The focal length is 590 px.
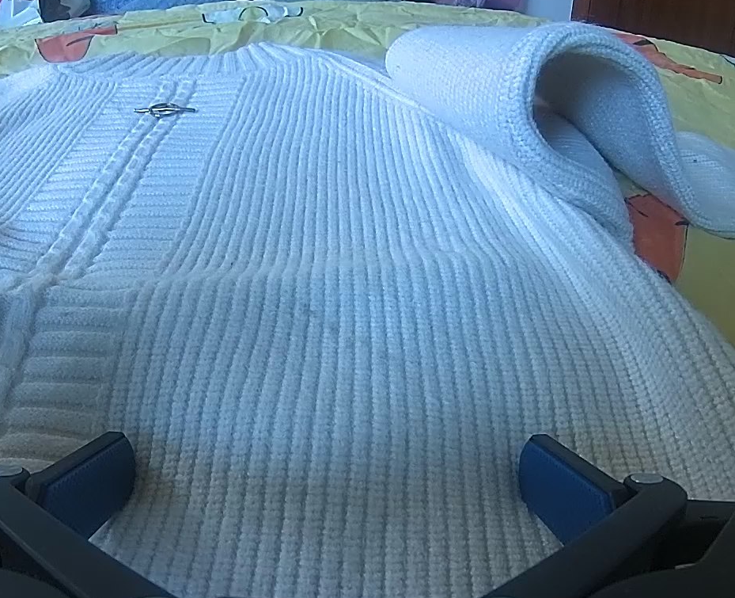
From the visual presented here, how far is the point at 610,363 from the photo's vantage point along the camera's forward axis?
0.126 m

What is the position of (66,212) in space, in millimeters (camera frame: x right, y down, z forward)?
(-110, -32, 194)

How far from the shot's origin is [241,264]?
154 mm

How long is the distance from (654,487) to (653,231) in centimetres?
17.7

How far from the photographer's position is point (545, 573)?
6.4 centimetres

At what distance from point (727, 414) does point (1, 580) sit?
0.135 meters

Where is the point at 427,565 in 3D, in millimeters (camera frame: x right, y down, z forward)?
(11, 47, 97)

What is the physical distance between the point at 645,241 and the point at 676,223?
0.090ft

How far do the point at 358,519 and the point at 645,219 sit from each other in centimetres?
19.9

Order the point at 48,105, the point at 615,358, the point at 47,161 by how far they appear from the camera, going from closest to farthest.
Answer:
the point at 615,358, the point at 47,161, the point at 48,105

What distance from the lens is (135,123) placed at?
0.261m

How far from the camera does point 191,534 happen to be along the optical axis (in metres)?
0.098

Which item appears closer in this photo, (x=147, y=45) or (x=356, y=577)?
(x=356, y=577)

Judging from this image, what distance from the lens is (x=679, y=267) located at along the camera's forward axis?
8.34 inches

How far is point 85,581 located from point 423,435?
7.3cm

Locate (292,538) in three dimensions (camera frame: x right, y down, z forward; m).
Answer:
(-0.013, 0.043, 0.099)

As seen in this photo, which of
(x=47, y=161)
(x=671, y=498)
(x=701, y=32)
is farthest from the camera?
(x=701, y=32)

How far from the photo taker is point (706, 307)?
0.631ft

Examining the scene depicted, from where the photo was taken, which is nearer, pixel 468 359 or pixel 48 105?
pixel 468 359

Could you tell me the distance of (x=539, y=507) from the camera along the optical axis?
0.336 ft

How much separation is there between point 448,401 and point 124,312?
0.081 m

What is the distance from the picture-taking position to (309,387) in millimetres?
122

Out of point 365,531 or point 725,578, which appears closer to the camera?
point 725,578
